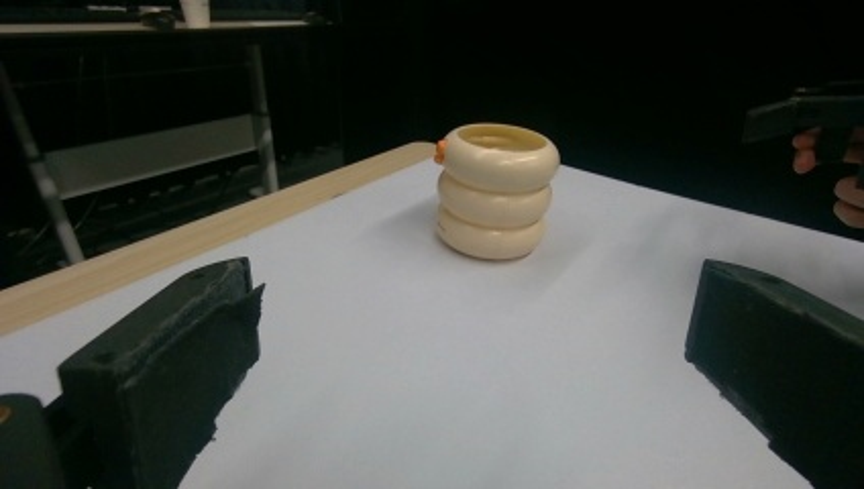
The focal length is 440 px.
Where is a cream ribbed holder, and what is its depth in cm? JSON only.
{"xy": [500, 157], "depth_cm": 34.4}
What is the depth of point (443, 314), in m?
0.327
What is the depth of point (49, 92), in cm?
126.9
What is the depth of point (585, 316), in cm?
33.4
